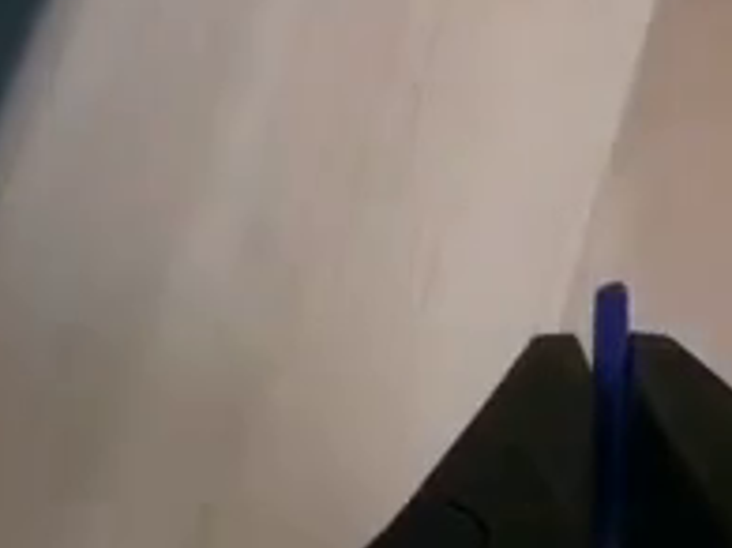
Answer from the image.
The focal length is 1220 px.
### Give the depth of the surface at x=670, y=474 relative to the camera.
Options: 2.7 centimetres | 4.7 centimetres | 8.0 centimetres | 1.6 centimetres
8.0 centimetres

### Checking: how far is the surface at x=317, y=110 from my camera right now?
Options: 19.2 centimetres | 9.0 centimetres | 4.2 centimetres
19.2 centimetres

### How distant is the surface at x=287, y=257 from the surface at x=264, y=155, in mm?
16 millimetres.

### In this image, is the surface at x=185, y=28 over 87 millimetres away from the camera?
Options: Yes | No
Yes

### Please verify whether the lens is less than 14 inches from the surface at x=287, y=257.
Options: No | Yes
Yes

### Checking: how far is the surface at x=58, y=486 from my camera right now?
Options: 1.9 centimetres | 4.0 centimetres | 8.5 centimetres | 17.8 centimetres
17.8 centimetres

